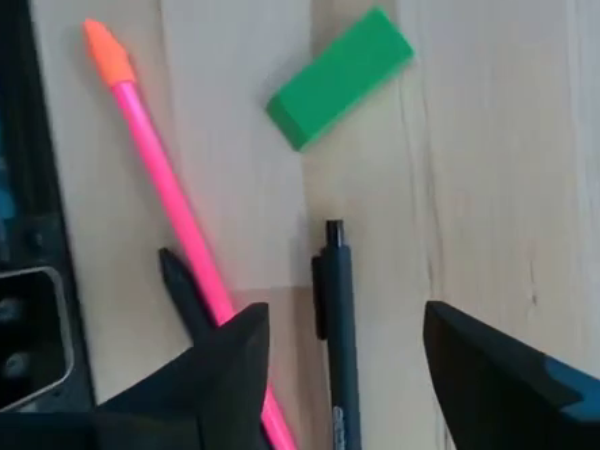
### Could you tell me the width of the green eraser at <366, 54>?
1.9 cm

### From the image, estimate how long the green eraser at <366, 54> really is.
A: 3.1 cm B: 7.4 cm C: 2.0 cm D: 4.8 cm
D

